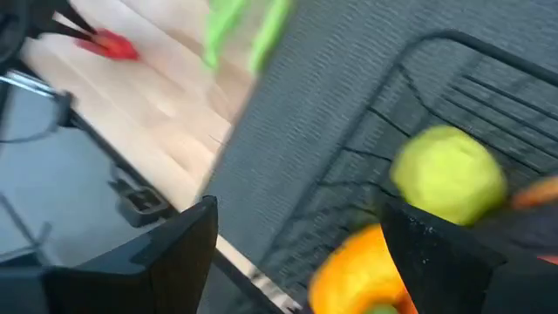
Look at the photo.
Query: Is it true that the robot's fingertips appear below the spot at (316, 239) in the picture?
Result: No.
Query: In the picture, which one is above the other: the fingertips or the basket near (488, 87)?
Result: In the picture, the basket near (488, 87) is above the fingertips.
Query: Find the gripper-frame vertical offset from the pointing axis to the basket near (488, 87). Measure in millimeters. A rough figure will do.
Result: Shift 28 mm up to line up.
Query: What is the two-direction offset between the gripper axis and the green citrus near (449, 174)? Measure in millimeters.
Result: It's 110 mm to the right and 24 mm down in the gripper's frame.
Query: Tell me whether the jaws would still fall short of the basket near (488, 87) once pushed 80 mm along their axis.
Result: Yes.
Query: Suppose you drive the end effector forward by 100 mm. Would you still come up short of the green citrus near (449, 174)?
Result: No.
